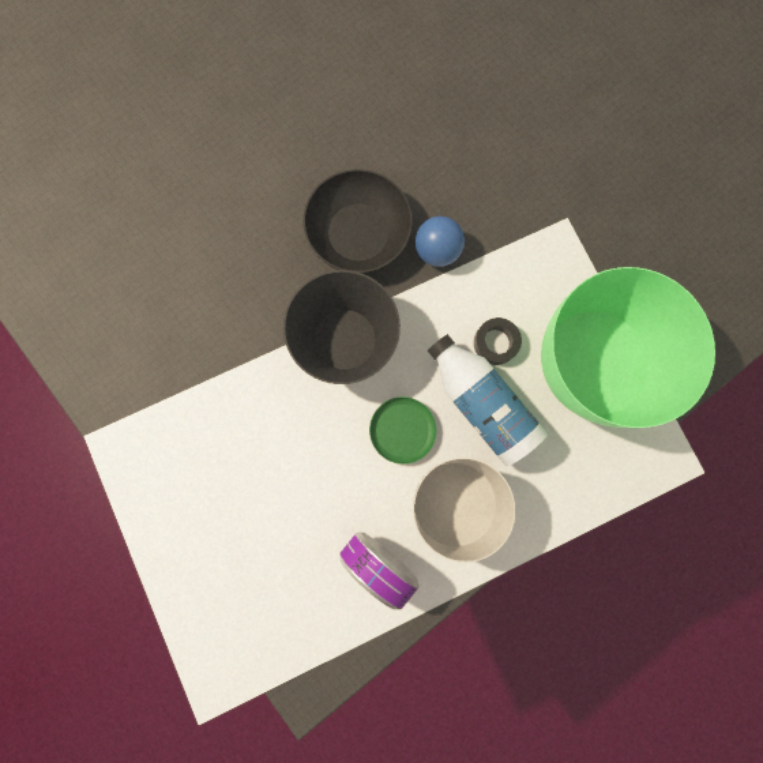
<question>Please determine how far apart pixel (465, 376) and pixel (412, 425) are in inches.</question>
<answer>3.6 inches.</answer>
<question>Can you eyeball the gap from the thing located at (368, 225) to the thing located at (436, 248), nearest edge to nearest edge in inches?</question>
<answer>0.3 inches.</answer>
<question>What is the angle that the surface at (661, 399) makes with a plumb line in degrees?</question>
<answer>14°.</answer>
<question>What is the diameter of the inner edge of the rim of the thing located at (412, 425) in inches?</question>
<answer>2.9 inches.</answer>
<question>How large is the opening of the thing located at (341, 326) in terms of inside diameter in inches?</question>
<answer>4.7 inches.</answer>
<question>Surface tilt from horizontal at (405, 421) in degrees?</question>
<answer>0°.</answer>
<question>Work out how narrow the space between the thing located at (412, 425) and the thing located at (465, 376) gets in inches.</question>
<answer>1.0 inches.</answer>
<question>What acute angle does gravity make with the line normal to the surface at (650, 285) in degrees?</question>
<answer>85°.</answer>
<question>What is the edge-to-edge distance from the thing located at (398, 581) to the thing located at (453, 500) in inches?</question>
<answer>1.4 inches.</answer>
